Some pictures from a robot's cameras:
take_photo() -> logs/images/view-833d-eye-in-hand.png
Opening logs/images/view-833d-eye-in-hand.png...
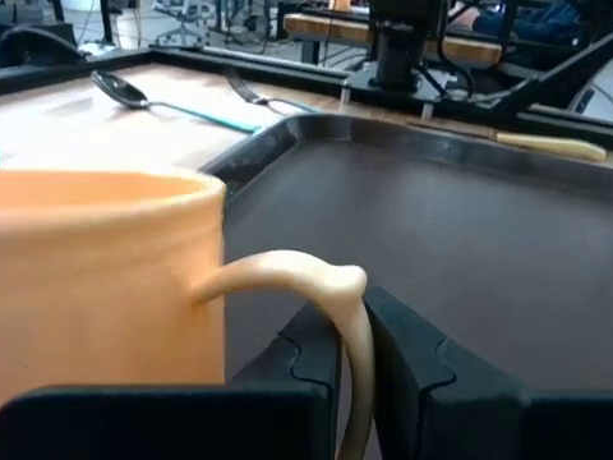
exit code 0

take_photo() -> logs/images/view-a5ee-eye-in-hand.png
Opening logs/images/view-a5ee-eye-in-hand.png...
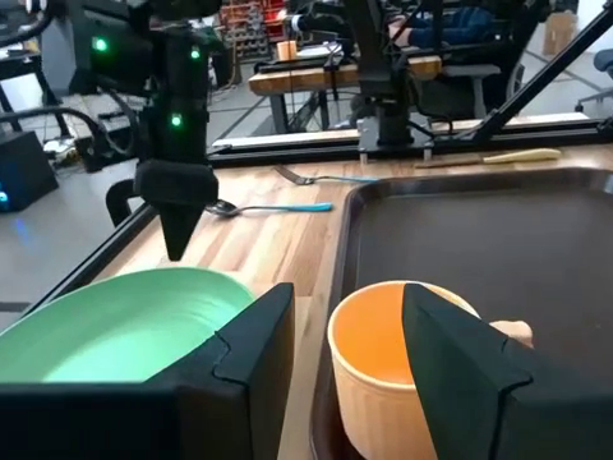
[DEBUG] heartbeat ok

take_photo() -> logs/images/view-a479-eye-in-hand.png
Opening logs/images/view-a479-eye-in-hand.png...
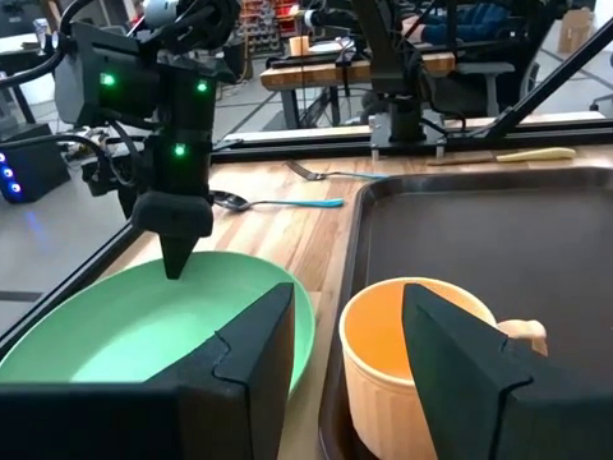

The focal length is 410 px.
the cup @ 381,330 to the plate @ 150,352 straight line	220 mm
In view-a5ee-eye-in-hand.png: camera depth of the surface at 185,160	378 mm
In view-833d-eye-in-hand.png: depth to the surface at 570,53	1372 mm
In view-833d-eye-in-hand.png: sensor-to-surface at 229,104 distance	485 mm
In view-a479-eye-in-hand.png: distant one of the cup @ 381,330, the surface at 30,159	the surface at 30,159
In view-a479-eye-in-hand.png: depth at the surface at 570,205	491 mm
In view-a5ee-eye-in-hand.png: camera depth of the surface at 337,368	221 mm
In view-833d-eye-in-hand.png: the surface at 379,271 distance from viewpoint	233 mm
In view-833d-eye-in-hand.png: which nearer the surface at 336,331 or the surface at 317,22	the surface at 336,331
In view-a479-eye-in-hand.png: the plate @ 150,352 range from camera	371 mm
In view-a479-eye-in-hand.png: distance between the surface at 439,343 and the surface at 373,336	193 mm
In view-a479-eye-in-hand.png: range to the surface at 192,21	342 mm
